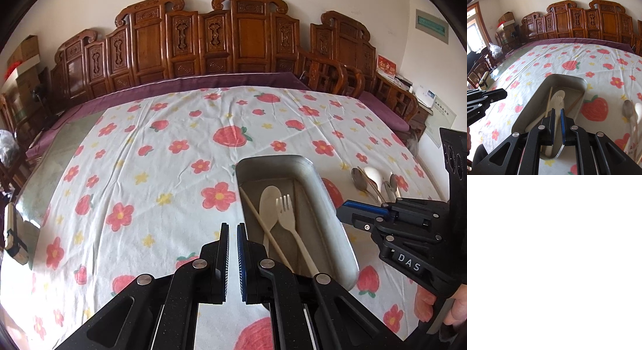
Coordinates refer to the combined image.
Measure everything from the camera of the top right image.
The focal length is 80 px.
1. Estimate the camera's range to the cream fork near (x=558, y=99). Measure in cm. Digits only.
21.8
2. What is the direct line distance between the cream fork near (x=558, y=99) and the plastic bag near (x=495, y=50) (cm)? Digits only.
189.8
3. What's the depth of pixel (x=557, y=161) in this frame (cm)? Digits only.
12.9
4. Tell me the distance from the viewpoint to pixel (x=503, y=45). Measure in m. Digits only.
1.291
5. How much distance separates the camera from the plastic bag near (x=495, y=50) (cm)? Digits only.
132.7
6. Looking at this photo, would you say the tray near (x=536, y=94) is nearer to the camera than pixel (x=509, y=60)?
yes
